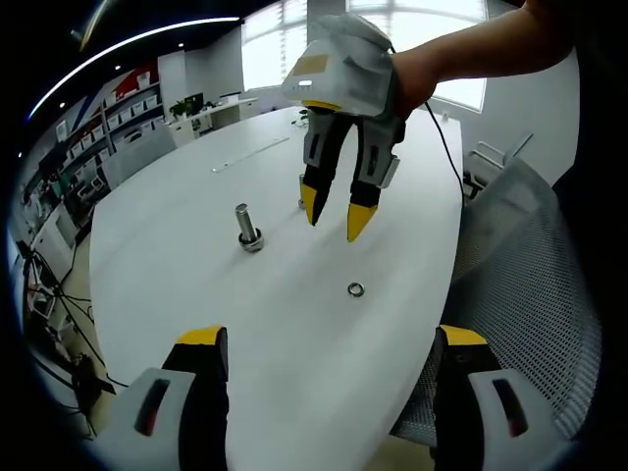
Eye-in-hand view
At what distance from the camera does the small loose washer appear? Use meters. Answer 'absent' if you can't see it.
=> 0.24m
Locate a bolt and estimate the distance from the camera (meters). Answer 'absent' if you can't see it.
=> <247, 229>, 0.26m
